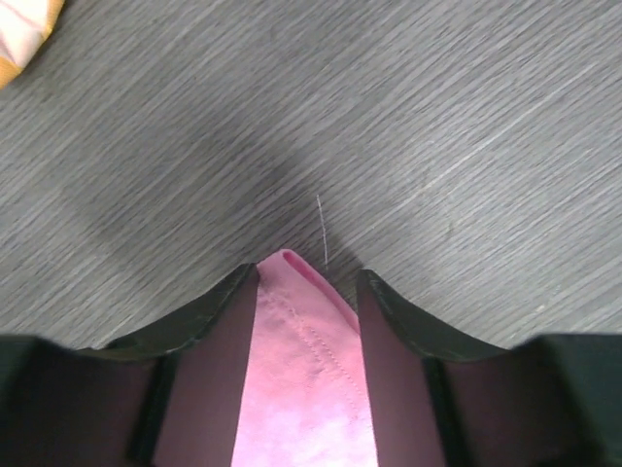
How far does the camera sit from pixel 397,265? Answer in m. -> 0.154
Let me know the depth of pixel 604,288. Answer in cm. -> 15.6
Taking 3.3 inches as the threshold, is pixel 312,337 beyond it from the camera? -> yes
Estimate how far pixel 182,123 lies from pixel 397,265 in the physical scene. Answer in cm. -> 10.0
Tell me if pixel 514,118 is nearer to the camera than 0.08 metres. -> no
